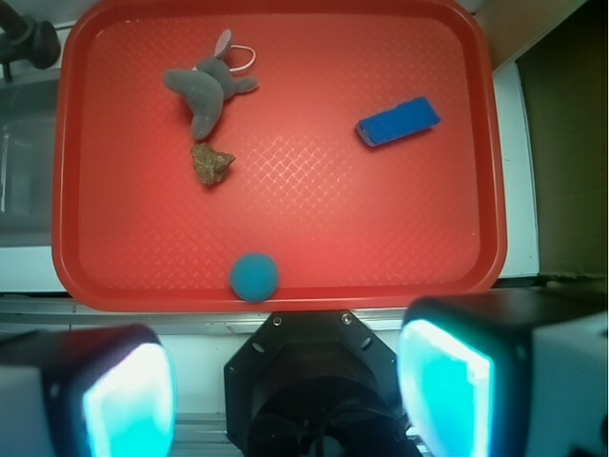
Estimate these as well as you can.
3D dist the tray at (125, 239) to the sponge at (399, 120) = 0.274 m
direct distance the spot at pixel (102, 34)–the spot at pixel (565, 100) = 0.452 m
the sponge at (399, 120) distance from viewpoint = 0.281 m
